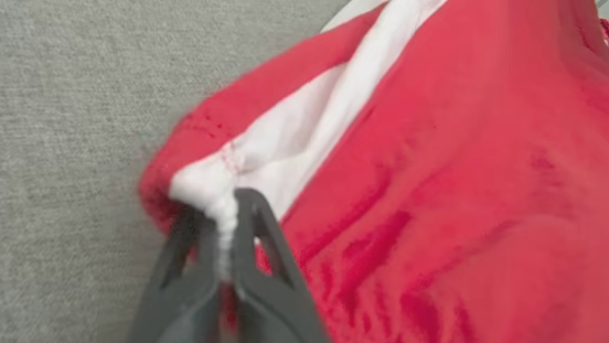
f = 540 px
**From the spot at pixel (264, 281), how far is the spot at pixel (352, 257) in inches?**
3.1 inches

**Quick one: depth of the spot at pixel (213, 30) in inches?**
8.0 inches

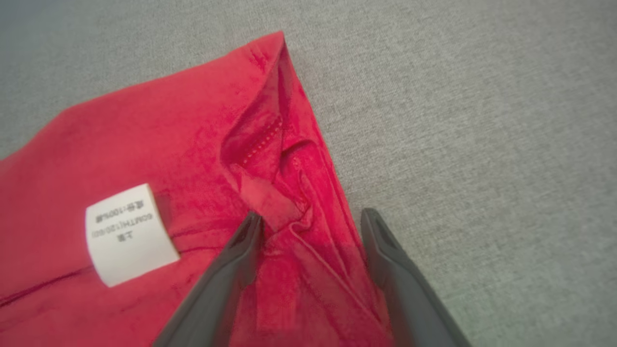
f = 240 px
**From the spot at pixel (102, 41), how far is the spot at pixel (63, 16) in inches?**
1.4 inches

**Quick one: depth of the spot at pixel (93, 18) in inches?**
5.3 inches

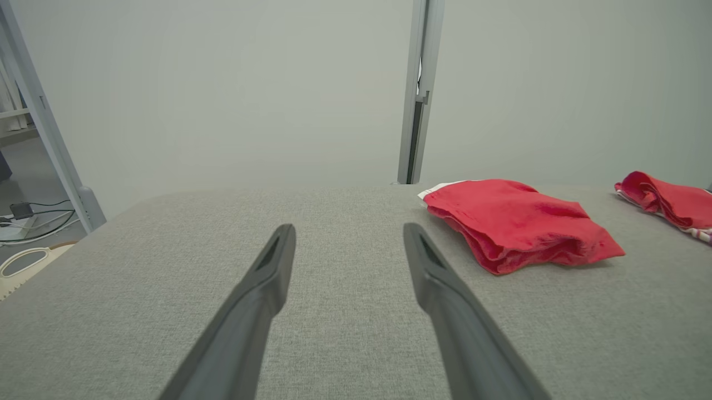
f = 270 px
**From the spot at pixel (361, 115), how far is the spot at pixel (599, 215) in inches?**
22.4 inches

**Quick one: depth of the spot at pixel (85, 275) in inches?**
11.2 inches

